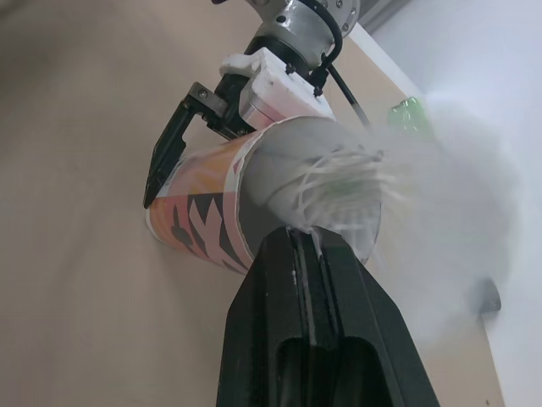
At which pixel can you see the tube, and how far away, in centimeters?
[224,204], 11.8 centimeters

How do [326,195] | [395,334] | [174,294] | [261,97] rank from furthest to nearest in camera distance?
[174,294] → [261,97] → [326,195] → [395,334]

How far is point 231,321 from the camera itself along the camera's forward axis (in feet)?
0.21

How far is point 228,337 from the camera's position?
2.43 inches

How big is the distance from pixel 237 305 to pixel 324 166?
0.06 metres

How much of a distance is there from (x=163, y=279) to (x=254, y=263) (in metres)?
0.16

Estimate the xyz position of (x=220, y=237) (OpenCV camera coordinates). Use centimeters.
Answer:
(-2.0, 1.3, 12.8)

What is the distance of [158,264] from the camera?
0.22 meters

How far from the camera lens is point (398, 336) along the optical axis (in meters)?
0.06

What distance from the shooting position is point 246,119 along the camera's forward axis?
17.0cm

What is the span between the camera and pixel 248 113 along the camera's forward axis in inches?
6.59

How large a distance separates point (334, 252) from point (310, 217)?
3.7 centimetres

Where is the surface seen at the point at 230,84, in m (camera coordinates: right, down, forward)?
(-0.026, -0.075, 0.206)

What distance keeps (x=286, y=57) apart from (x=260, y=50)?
26mm

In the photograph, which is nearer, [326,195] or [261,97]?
[326,195]

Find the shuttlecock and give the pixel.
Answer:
(356, 181)

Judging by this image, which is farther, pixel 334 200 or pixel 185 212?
pixel 185 212

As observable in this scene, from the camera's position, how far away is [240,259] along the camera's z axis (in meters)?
0.12

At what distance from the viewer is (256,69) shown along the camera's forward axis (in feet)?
0.57
